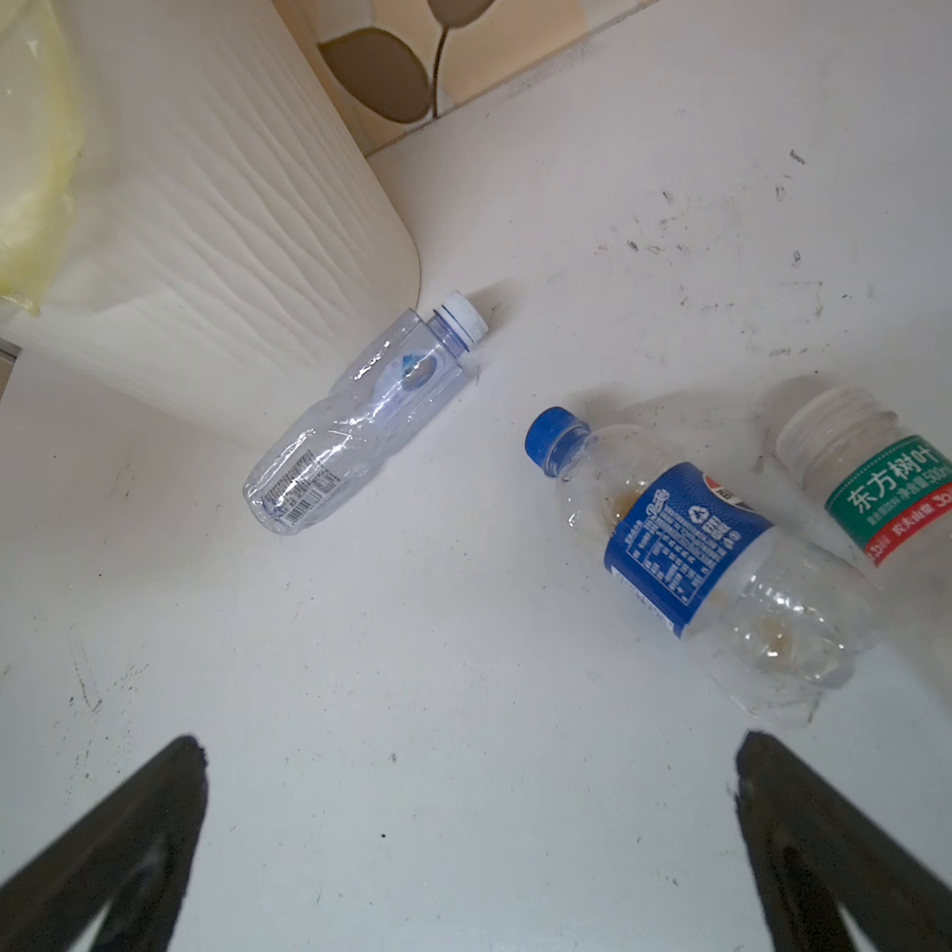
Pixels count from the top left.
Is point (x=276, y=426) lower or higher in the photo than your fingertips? higher
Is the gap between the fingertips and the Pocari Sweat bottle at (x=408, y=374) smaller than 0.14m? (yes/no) no
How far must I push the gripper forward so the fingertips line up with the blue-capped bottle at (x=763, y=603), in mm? approx. 84mm
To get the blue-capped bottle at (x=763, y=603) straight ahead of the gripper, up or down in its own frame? down
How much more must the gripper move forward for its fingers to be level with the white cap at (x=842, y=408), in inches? approx. 5.3in
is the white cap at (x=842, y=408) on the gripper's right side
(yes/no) yes
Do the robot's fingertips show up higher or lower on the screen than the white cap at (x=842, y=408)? lower
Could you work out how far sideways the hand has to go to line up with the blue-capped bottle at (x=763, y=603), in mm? 102mm to the right
